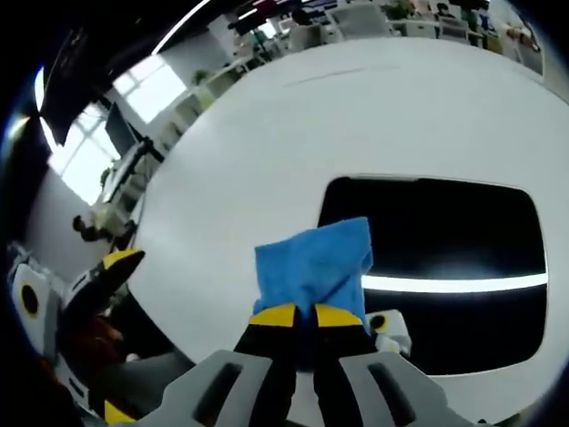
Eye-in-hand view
camera-to-point at 237,71 minus camera-to-table at 267,133? Use a full sentence.
With the table at 267,133 set to zero depth, the point at 237,71 sits at 117.5 inches.

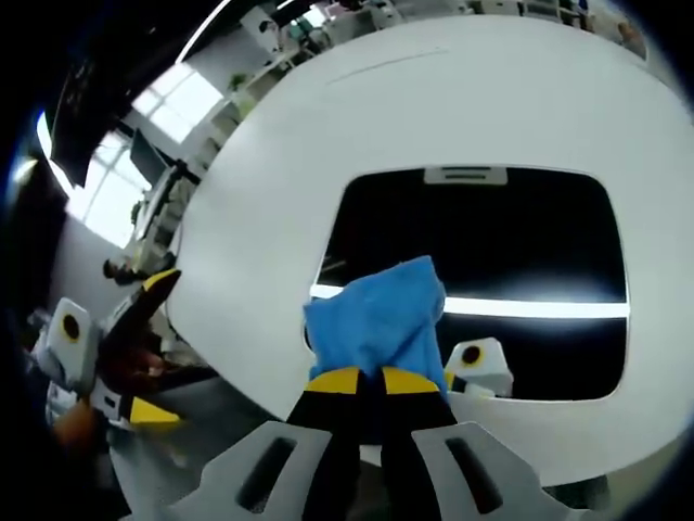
camera-to-point at 228,122 minus camera-to-point at 287,318? Use a full sentence.
With the point at 287,318 set to zero depth, the point at 228,122 sits at 121.3 inches.

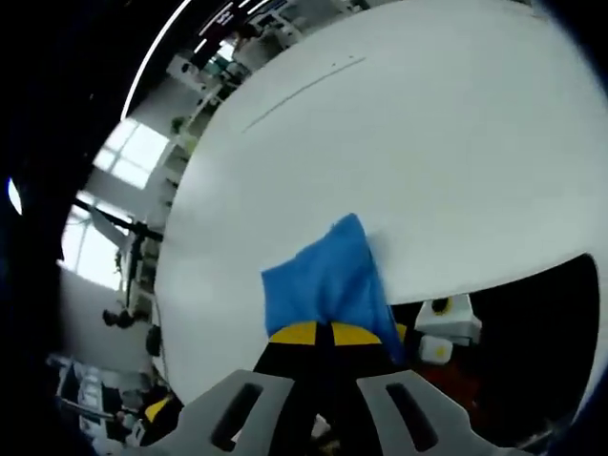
camera-to-point at 159,345 minus camera-to-cloth at 322,282? Use a full sentence.
With the cloth at 322,282 set to zero depth, the point at 159,345 sits at 9.9 inches.

